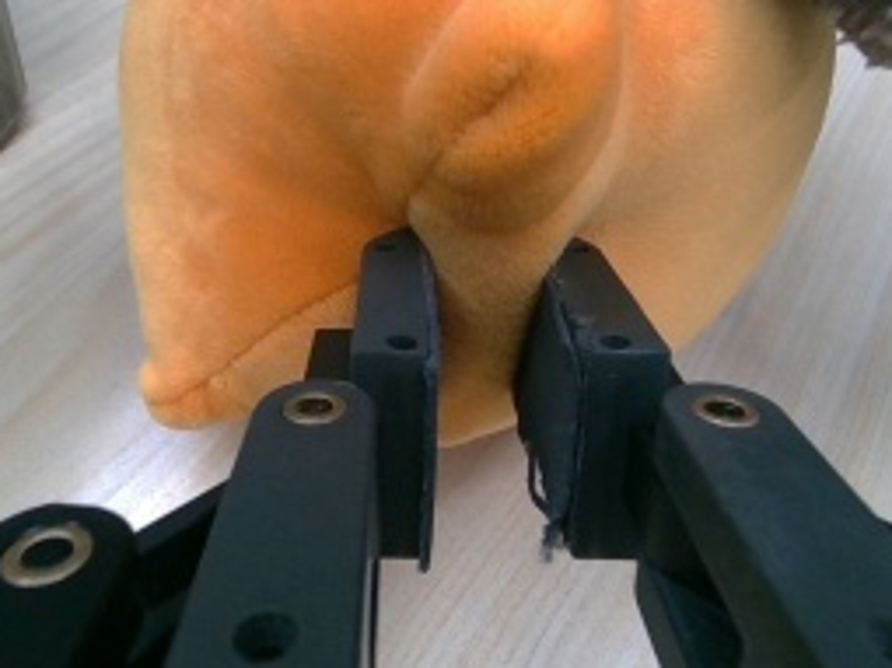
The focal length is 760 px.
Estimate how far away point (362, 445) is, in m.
0.065
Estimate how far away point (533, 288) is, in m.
0.094
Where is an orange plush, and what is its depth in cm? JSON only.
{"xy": [484, 43], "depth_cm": 8.7}
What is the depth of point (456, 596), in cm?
14.5
